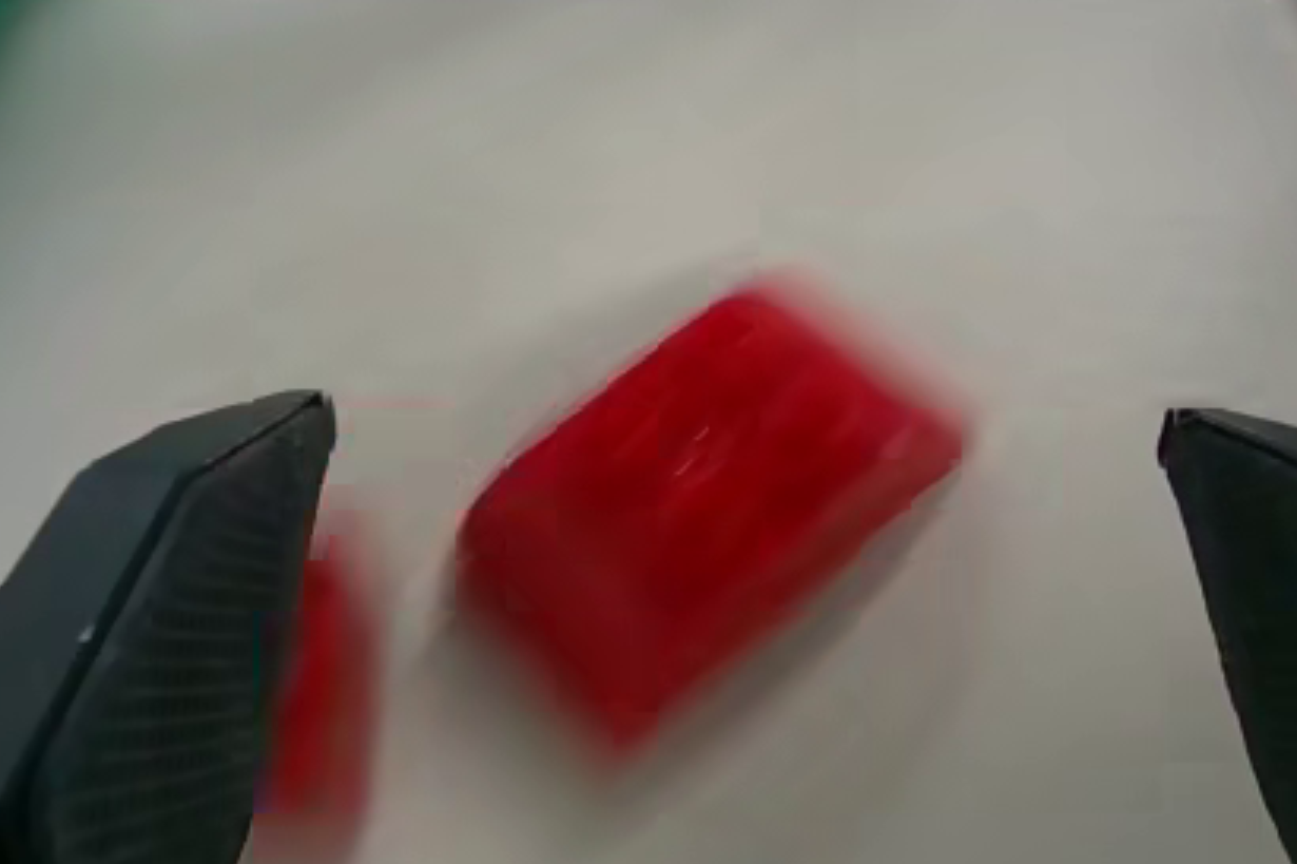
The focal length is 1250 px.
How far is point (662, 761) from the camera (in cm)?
13.7
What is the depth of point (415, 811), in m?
0.137
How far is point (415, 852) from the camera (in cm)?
13.4
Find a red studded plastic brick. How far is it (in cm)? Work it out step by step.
Position in the image: (675, 517)
Opposite edges: (528, 656), (853, 351)
Apparent size = √((853 - 528)² + (656 - 351)²) = 446 px
Actual size ≈ 5.3 cm
Distance = focal length · actual size / apparent size = 1250 · 5.3 / 446 = 14.9 cm
